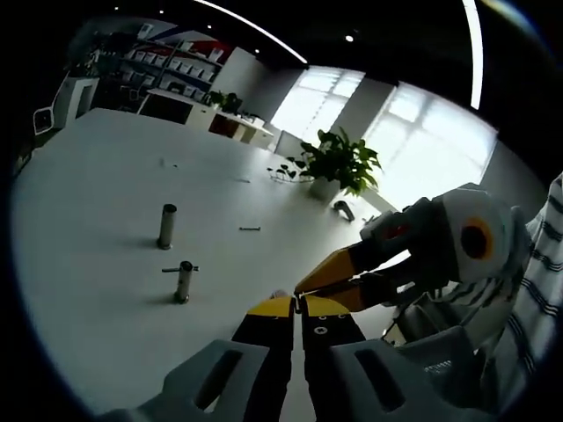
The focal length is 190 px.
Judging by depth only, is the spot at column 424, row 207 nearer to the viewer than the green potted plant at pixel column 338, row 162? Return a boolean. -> true
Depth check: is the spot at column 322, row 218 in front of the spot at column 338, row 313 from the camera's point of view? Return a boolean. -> false
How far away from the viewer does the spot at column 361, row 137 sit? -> approx. 248.5 cm
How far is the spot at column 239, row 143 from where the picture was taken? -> approx. 103.3 cm
